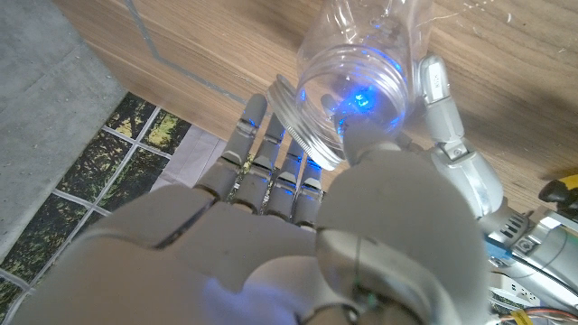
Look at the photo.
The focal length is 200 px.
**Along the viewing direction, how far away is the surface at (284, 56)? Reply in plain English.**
The camera is 294 millimeters from the surface at (284, 56).

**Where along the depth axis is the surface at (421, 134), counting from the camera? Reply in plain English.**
Estimated at 315 millimeters.

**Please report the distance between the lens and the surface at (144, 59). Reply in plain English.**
That's 429 millimeters.

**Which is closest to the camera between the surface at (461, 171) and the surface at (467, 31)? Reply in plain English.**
The surface at (461, 171) is closer to the camera.

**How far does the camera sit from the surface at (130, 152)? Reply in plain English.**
It's about 587 millimeters away.

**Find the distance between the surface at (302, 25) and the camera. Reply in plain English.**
The surface at (302, 25) sits about 248 millimeters away.

